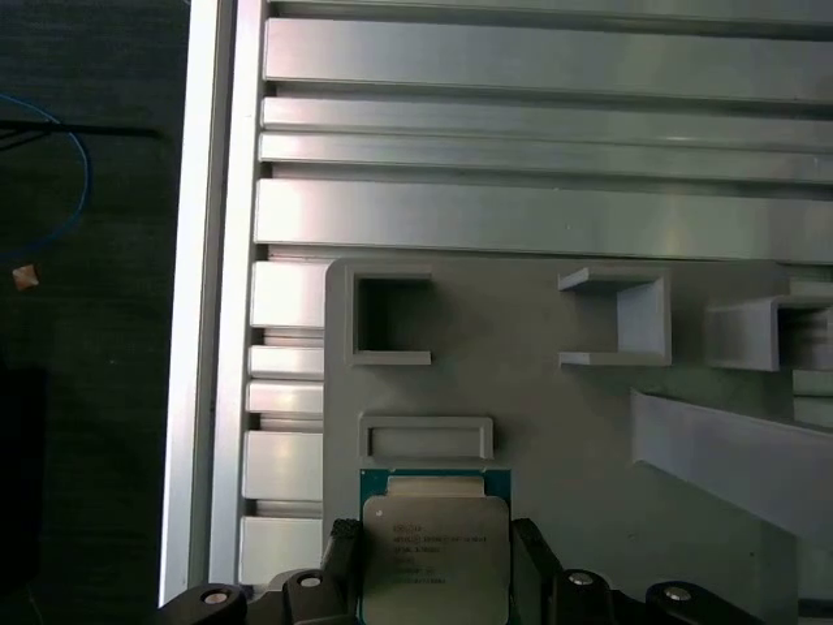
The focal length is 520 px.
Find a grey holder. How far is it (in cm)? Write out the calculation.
Pixel: (790, 335)
Endpoints: (769, 298), (769, 370)
Apparent size = 370 - 298 = 72 px
Real size ~ 2.8 cm
Depth = focal length * real size / apparent size = 520 * 2.8 / 72 = 20.2 cm
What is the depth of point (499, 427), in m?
0.233
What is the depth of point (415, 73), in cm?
24.6
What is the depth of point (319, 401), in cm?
24.0
